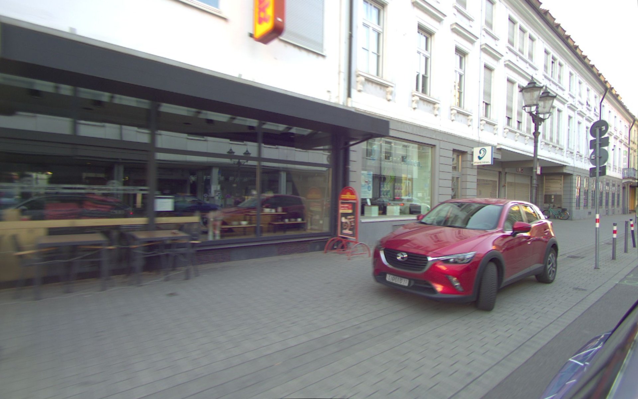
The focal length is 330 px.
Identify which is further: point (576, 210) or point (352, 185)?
point (576, 210)

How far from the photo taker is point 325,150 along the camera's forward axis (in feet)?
29.9

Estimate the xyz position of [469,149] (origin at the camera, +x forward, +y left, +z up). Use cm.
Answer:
(1359, -637, 183)

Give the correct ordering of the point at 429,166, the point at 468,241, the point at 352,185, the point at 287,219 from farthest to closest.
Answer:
the point at 429,166 → the point at 352,185 → the point at 287,219 → the point at 468,241

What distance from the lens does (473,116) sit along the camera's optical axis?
13499mm

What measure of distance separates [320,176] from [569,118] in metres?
22.0

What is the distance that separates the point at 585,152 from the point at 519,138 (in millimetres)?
13037

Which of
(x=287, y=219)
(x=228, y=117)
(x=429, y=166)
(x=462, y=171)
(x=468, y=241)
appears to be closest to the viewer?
(x=468, y=241)

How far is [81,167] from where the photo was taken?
13194mm

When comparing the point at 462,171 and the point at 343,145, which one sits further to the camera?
the point at 462,171

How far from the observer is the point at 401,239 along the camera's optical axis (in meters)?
4.90

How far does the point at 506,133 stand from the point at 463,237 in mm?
13930

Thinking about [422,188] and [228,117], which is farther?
[422,188]

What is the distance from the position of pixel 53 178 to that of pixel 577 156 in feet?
106

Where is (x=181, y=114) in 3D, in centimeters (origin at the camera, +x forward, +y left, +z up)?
(772, 311, 182)

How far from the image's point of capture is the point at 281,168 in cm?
996

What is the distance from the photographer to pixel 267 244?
25.6 ft

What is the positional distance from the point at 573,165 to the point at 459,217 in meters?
22.9

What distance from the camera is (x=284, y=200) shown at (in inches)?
420

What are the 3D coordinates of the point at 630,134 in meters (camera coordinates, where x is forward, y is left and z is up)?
(37.98, -36.32, 6.73)

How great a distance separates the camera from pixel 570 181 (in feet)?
79.3

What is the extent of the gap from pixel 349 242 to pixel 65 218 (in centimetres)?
626

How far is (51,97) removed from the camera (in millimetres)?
6519
